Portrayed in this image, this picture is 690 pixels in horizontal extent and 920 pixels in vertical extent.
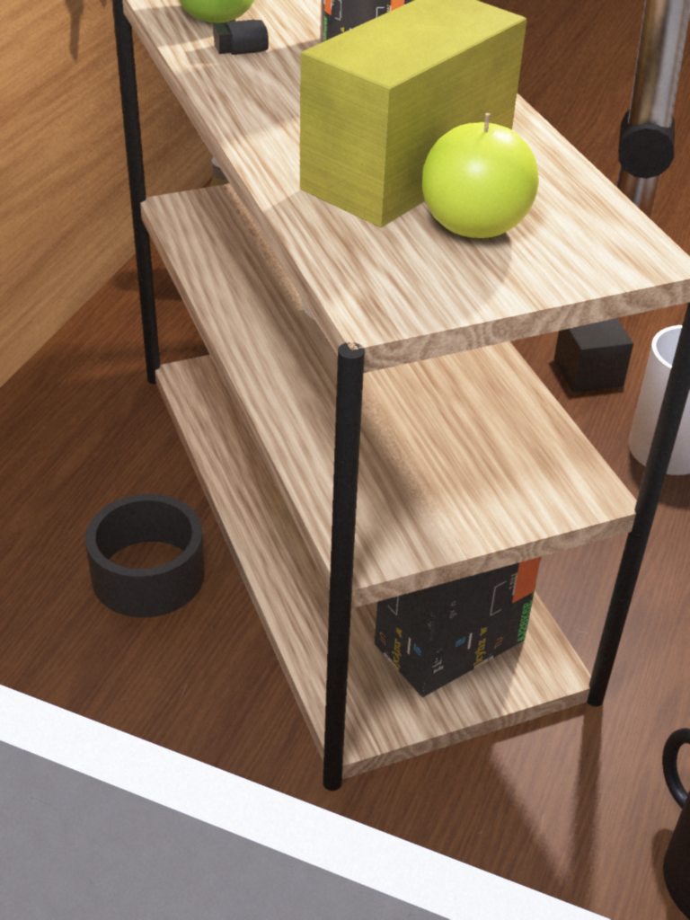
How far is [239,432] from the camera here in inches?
44.85

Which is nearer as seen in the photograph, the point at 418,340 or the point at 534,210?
the point at 418,340

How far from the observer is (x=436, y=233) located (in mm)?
717

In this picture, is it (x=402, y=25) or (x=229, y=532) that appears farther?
(x=229, y=532)

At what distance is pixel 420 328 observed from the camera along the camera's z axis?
0.648 metres

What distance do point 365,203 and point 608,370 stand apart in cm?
55.8

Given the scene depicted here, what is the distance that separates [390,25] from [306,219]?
0.120 metres

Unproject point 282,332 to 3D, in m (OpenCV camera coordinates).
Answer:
(-0.047, -0.096, 0.948)

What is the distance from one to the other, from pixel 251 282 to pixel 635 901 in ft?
1.750

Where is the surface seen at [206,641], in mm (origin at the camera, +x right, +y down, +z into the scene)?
(-108, 142, 979)

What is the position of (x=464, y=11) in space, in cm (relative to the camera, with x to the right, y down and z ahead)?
(7.0, -26.3, 73.7)

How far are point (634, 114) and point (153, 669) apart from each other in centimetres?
69.0

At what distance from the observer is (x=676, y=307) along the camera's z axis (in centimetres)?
133.7

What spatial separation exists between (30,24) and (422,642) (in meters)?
0.705

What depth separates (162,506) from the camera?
1028mm

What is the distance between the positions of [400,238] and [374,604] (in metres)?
0.368

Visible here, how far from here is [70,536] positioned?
105.9 centimetres

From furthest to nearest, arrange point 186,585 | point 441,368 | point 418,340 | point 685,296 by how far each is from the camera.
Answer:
point 186,585 → point 441,368 → point 685,296 → point 418,340

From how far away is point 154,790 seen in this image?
0.426 m

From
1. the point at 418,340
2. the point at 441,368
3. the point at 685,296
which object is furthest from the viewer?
the point at 441,368

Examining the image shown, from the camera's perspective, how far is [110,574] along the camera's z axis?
96.9 centimetres

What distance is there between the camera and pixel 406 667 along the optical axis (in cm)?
92.8

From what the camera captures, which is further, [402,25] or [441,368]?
[441,368]
